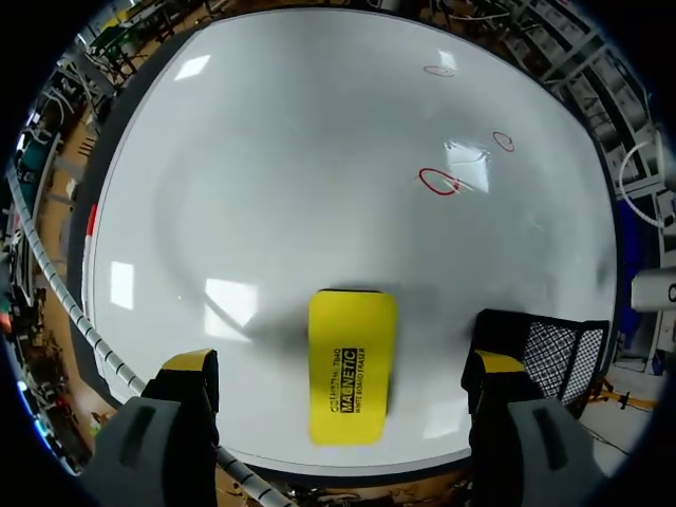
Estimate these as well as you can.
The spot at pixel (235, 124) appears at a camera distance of 150 mm.
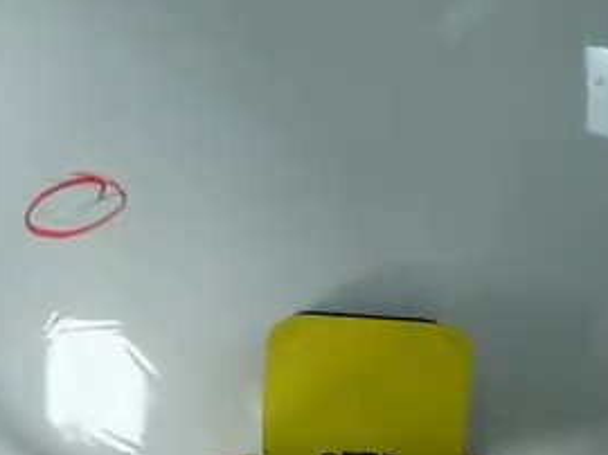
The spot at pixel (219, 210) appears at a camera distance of 143 mm.
